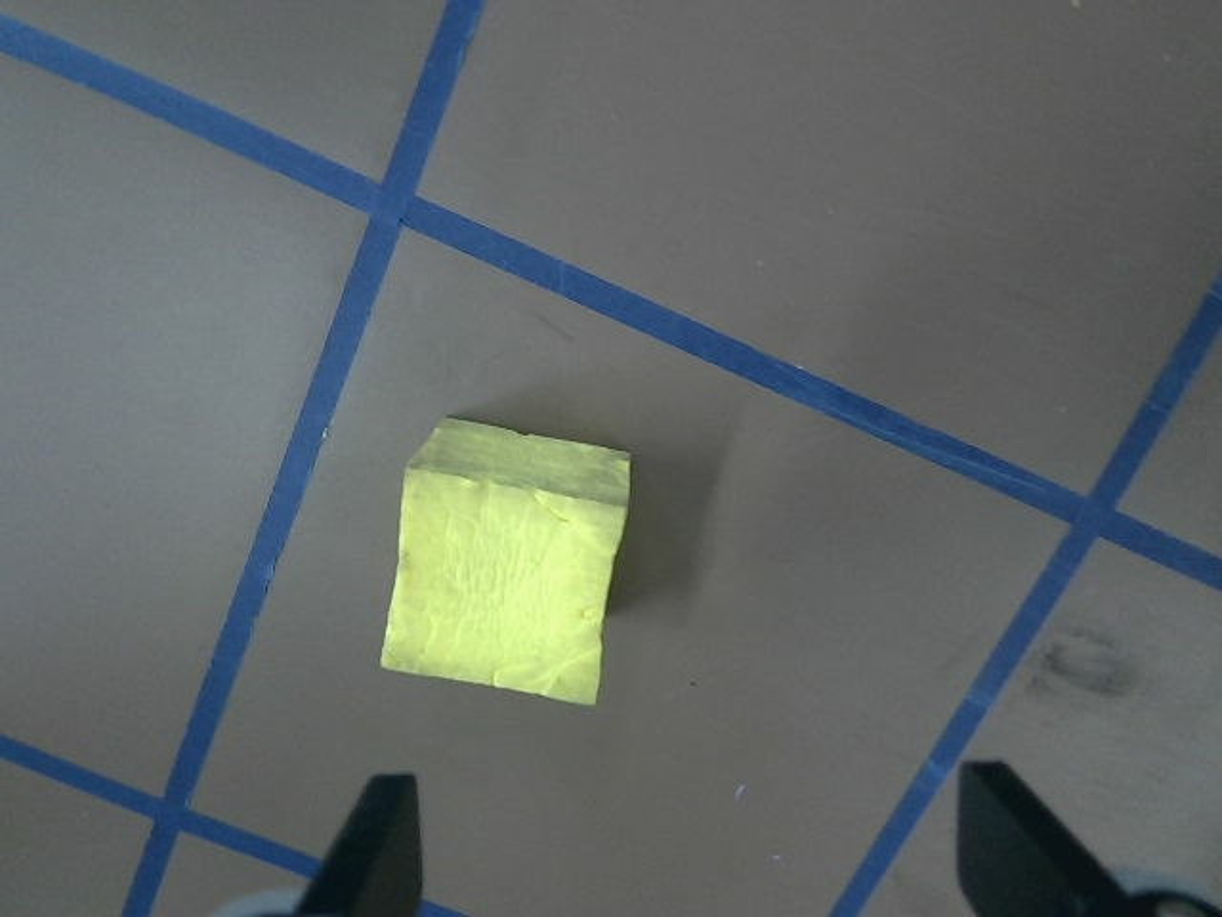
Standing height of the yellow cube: 6.3 centimetres
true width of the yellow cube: 5.6 centimetres
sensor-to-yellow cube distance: 23.2 centimetres
